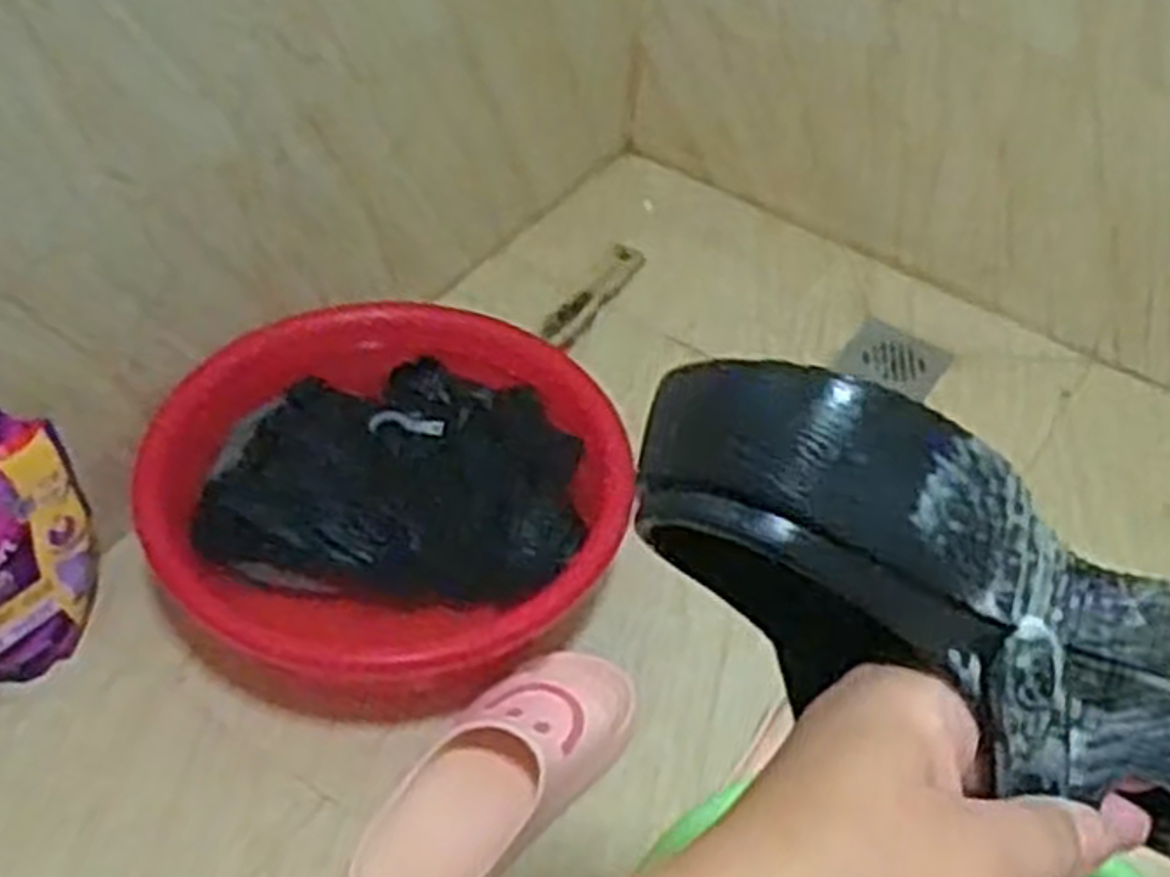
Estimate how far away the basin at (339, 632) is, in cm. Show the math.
Opposite edges: (131, 510), (631, 510)
Physical size ≈ 40.3 cm
Size in pixels = 631 − 131 = 500 px
Focal length ≈ 1220 px
Depth = focal length × physical size ÷ size in pixels = 1220 × 40.3 ÷ 500 = 98.3 cm
